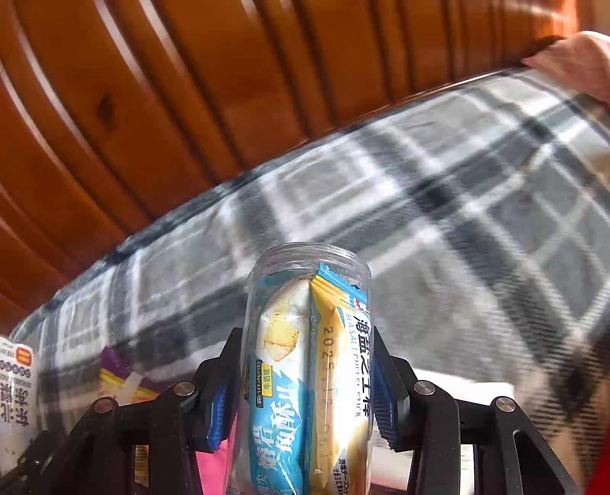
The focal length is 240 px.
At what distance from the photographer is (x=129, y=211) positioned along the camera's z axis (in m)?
0.23

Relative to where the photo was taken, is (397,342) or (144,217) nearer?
(397,342)

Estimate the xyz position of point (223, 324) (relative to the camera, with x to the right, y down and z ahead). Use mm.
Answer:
(-75, 70, 201)

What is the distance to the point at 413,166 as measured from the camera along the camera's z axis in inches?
9.17

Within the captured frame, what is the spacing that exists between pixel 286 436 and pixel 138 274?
0.954 feet

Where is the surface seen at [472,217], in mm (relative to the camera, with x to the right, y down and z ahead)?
(150, -26, 189)

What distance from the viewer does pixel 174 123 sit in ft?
0.64

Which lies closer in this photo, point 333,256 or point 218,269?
point 333,256

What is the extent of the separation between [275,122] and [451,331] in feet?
0.84

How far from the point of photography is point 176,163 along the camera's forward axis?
0.22 meters

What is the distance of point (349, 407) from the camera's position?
2.72 inches

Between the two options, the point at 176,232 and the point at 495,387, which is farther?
the point at 176,232

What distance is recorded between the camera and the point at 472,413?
2.07 inches

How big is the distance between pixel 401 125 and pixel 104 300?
464mm

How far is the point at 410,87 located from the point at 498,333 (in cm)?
31.1

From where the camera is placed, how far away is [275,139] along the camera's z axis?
10.01 inches

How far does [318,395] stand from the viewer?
0.07 m
